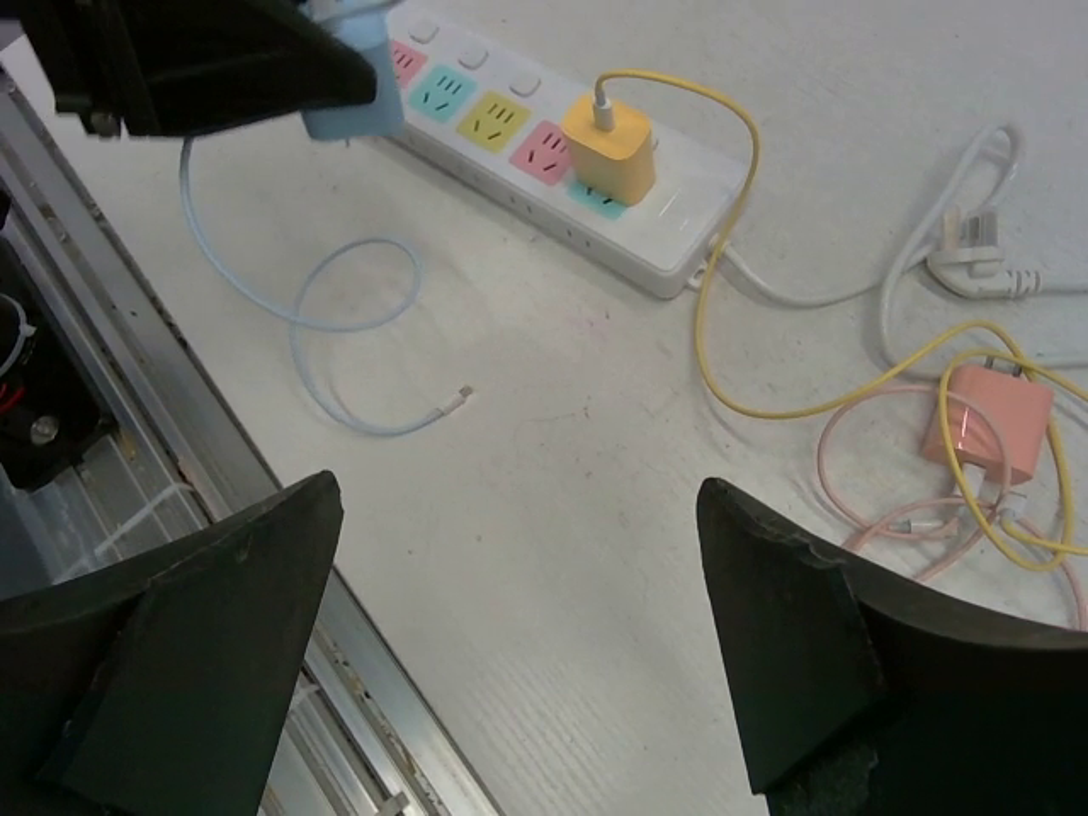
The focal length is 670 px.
To drag the pink charger away from the power strip, should I pull it rightward in the picture? -> yes
If the power strip and the pink charger were accidentally swapped, on which side of the power strip would the pink charger then be, left or right? -> left
With x counting up from the image's left edge, would assigning the light blue plug @ (364, 29)'s x to the yellow plug @ (614, 160) by mistake give an x that is too large or too small? -> too small
Stitching this image onto the right end of a panorama, would the light blue plug @ (364, 29) sit nearer the stitch line than the far edge? -> yes
Moving at the same steady speed straight from the camera, which could the gripper reach first, the power strip or the light blue plug @ (364, 29)? -> the light blue plug
